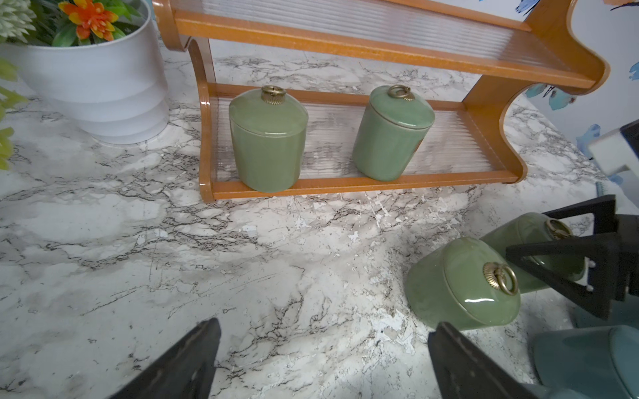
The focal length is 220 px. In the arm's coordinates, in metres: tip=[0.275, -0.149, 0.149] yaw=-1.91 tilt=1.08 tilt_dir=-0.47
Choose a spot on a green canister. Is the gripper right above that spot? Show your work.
Green canister: pixel (269, 117)
Where the gripper would land: (289, 349)
Gap right in the picture ≈ -0.041 m
Gap up in the picture ≈ 0.161 m
Picture right, in the arm's axes = (cos(yaw), sin(yaw)) = (cos(-1.91), sin(-1.91)) = (-0.333, -0.943)
Picture up, in the arm's axes = (-sin(yaw), cos(yaw)) = (0.943, -0.333)
Move = gap right × picture right + gap up × picture up = -0.041 × (-0.333, -0.943) + 0.161 × (0.943, -0.333) = (0.165, -0.015) m
Goal = tip + move = (0.275, -0.149) + (0.165, -0.015) = (0.440, -0.164) m
Distance to move = √(0.165² + (-0.015)²) = 0.166 m
Lined up (within 0.02 m)? 0.166 ≥ 0.02, so no
